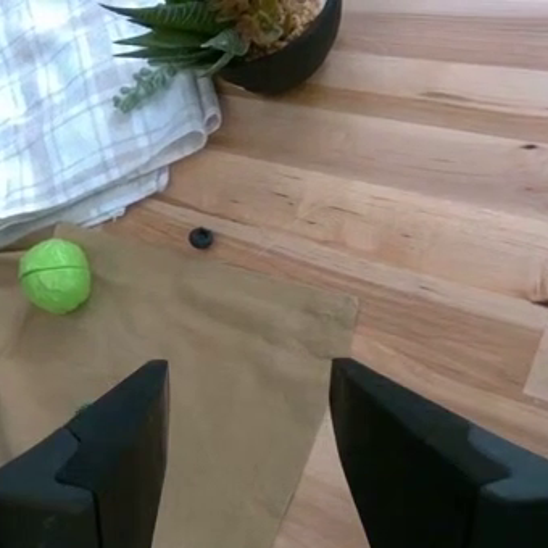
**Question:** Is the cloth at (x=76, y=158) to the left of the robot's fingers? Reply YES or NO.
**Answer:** YES

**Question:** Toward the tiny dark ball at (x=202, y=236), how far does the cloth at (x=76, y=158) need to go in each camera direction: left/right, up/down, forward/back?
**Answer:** 9.5 cm to the right / 6.2 cm down / 3.9 cm back

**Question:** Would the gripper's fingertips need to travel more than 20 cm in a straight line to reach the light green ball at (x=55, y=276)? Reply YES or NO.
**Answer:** YES

